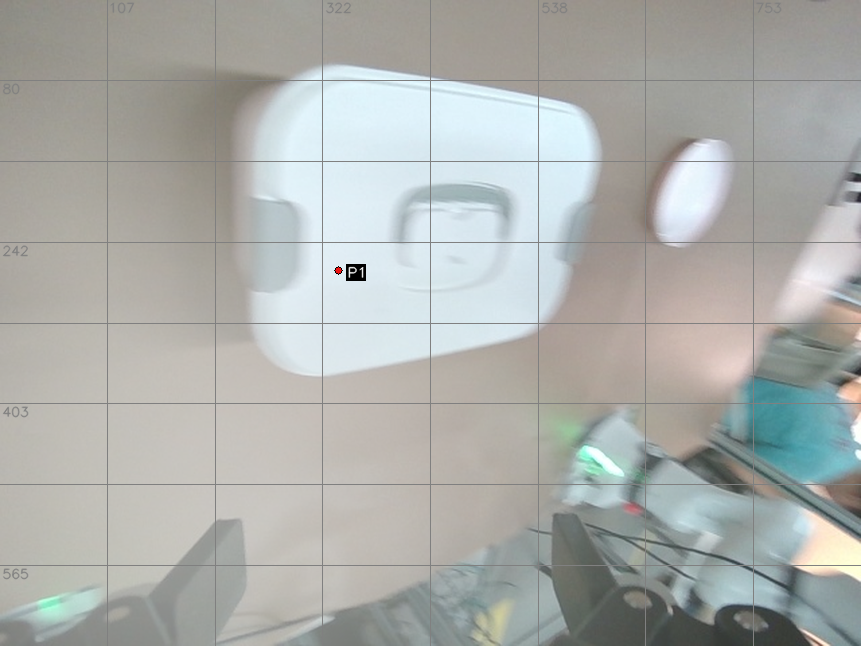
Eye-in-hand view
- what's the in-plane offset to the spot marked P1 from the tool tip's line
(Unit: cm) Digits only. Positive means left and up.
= (+6.4, +8.5)
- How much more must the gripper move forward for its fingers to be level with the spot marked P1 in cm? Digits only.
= 24.3
